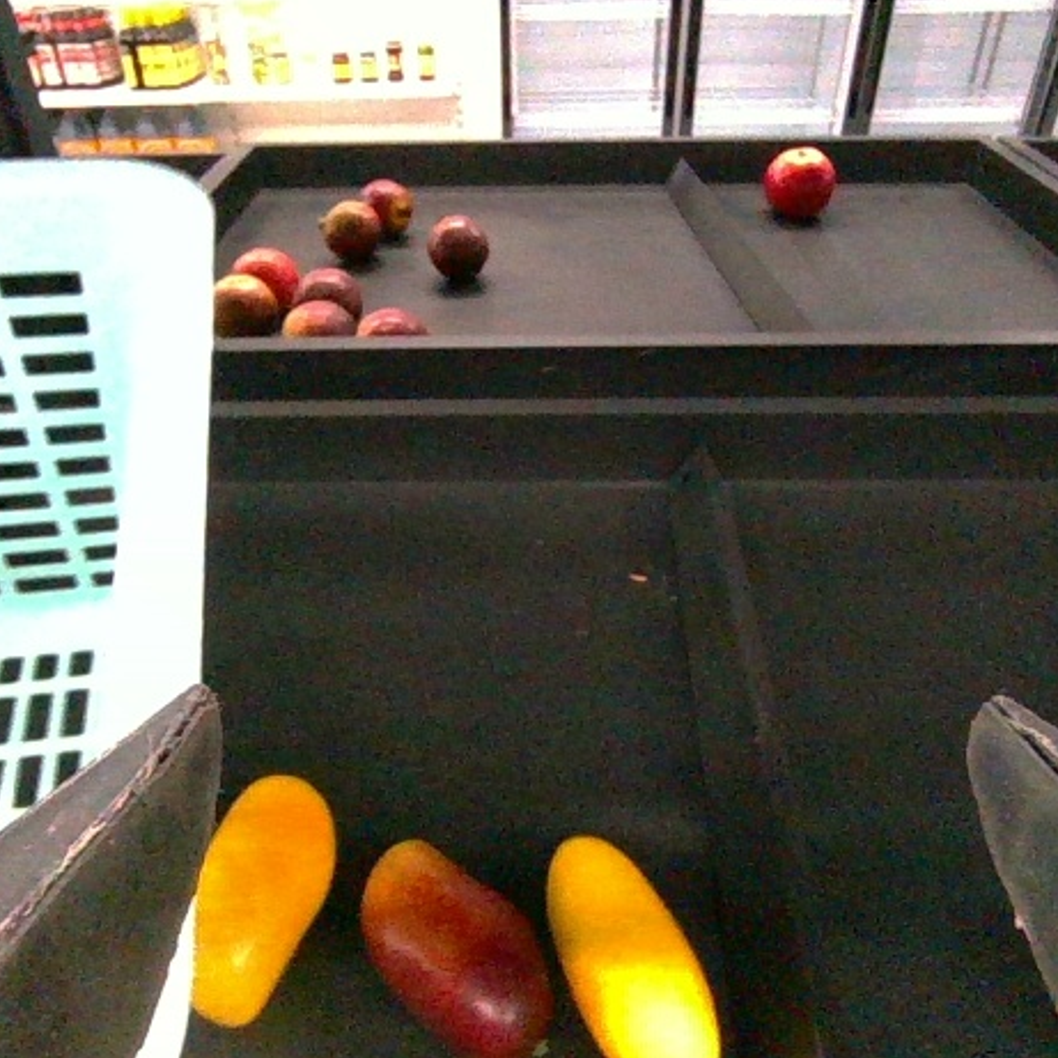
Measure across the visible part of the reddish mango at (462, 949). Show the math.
Physical size ≈ 6.7 cm
Opposite edges: (405, 1006), (509, 903)
Apparent size = √((509 − 405)² + (1006 − 903)²) = 146 px
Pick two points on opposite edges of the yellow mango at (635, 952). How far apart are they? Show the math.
Physical size ≈ 6.0 cm
Opposite edges: (568, 983), (683, 931)
Apparent size = √((683 − 568)² + (983 − 931)²) = 126 px
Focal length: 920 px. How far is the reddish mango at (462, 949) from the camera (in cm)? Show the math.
Distance from the camera = focal length × physical size ÷ apparent size = 920 × 6.7 ÷ 146 = 42.2 cm
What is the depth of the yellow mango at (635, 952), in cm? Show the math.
Distance from the camera = focal length × physical size ÷ apparent size = 920 × 6.0 ÷ 126 = 43.8 cm
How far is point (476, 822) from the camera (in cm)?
53.6
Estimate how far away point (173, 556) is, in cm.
22.5
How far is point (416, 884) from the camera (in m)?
0.452
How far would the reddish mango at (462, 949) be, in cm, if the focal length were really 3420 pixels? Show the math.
Distance from the camera = focal length × physical size ÷ apparent size = 3420 × 6.7 ÷ 146 = 156.9 cm
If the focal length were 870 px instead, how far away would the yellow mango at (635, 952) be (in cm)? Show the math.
Distance from the camera = focal length × physical size ÷ apparent size = 870 × 6.0 ÷ 126 = 41.4 cm
